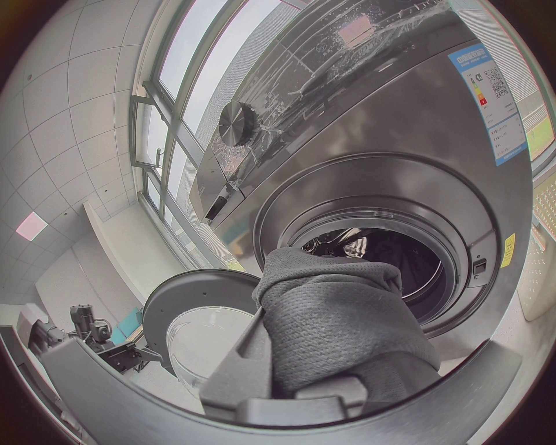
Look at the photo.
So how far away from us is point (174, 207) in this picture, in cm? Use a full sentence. From where the picture was taken, point (174, 207) is about 230.3cm away.
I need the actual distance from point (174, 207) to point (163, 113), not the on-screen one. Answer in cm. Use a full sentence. The distance separating point (174, 207) and point (163, 113) is roughly 158.8cm.
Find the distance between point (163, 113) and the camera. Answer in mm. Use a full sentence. Point (163, 113) is at a depth of 1143mm.
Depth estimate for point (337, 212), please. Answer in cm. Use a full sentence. The estimated depth of point (337, 212) from the camera is 18.5cm.
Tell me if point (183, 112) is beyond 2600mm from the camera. no
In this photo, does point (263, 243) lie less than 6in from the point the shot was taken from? no
